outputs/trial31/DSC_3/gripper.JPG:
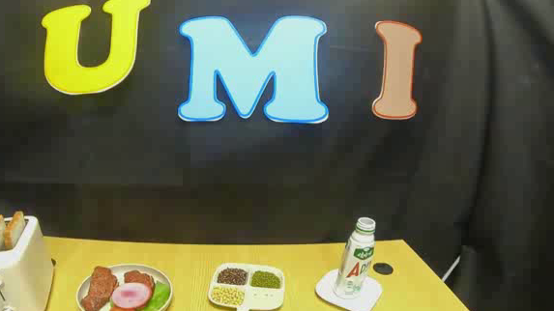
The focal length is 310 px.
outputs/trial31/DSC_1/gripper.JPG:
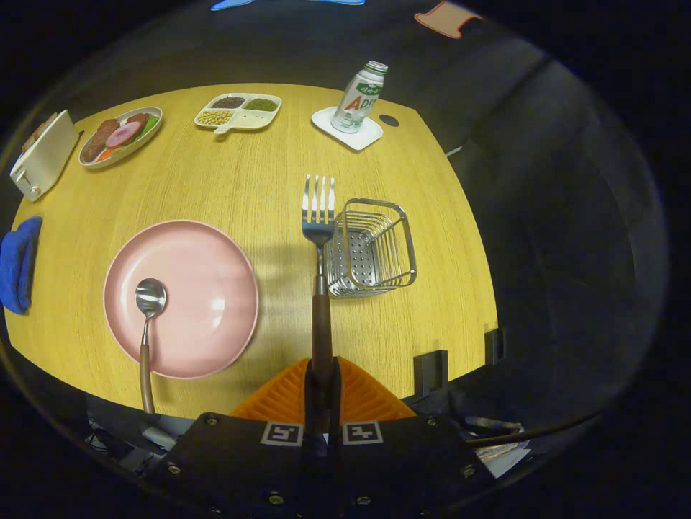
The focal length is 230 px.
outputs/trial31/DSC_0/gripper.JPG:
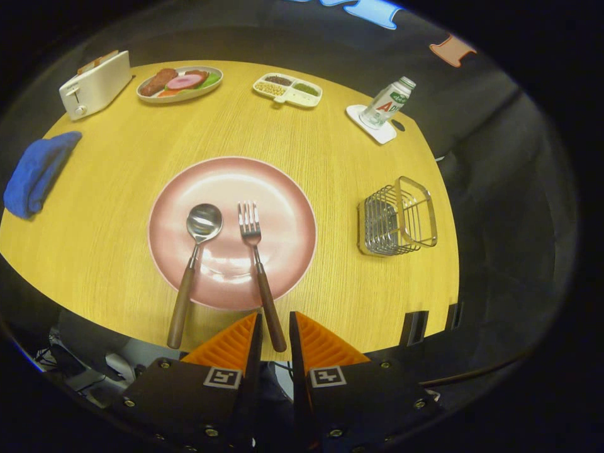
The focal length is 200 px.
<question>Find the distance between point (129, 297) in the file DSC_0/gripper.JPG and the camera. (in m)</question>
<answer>0.166</answer>
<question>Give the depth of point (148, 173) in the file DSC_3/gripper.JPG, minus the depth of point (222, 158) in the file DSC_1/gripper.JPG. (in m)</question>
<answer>0.417</answer>
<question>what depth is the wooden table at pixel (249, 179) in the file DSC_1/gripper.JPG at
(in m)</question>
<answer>0.322</answer>
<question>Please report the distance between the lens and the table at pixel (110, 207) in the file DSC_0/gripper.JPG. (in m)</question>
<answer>0.187</answer>
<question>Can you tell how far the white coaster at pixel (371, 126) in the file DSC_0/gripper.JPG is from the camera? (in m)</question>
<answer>0.458</answer>
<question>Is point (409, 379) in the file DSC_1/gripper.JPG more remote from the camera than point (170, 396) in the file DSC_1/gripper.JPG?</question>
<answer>yes</answer>
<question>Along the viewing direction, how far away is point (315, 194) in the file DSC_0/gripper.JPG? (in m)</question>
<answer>0.322</answer>
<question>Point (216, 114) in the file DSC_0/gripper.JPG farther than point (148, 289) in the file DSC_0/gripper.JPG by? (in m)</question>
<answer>0.122</answer>
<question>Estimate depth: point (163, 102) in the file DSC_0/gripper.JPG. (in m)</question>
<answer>0.256</answer>
